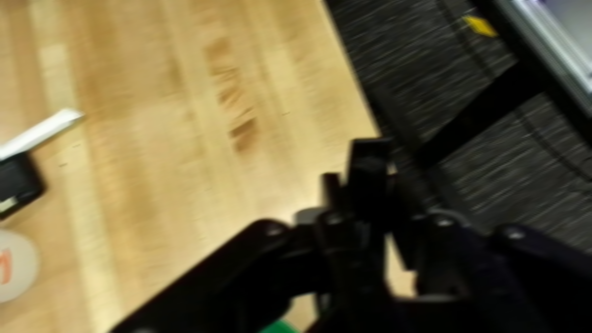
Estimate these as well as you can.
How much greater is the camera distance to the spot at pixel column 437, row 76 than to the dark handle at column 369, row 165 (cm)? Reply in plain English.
Roughly 139.4 centimeters.
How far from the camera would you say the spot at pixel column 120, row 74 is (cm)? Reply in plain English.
Looks like 40.3 centimeters.
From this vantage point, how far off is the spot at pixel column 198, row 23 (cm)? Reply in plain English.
41.5 centimeters.
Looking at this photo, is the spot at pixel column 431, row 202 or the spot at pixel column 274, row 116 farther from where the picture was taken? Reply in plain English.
It would be the spot at pixel column 431, row 202.
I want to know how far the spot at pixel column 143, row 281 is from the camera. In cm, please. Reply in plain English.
Maybe 35.5 centimeters.
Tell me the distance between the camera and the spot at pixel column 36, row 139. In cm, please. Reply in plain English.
Estimated at 37.1 centimeters.
